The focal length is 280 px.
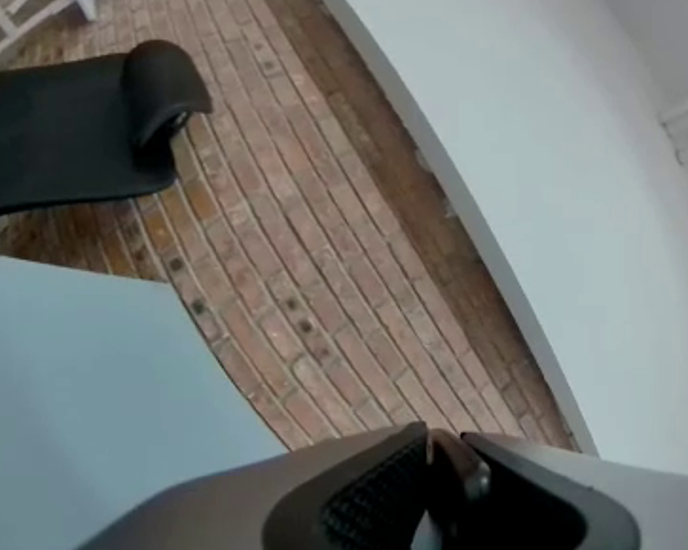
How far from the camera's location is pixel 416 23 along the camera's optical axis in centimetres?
63.5

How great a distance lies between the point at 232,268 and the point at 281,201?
18.8cm

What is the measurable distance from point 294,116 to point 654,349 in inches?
55.40

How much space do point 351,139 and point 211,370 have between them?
2.086 feet

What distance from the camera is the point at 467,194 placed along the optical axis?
0.614 m

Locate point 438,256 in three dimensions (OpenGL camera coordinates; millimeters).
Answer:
(244, 50, -720)

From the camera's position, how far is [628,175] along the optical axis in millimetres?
664

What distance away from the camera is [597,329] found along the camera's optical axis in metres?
0.593

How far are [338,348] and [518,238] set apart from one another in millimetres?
510

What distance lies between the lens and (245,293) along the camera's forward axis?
670 millimetres

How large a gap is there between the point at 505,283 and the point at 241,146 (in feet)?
2.435

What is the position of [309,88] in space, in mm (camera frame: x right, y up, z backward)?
(-117, 501, -735)

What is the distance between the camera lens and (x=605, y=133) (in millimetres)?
670

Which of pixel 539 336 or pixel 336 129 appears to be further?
pixel 336 129

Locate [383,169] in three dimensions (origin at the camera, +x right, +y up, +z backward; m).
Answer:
(0.094, 0.276, -0.730)

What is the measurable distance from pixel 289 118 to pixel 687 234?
5.467ft

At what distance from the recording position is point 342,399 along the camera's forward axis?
2.174 feet

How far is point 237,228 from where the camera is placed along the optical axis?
2.243 ft

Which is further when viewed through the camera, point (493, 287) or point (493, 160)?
point (493, 287)

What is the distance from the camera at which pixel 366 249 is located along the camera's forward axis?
706mm
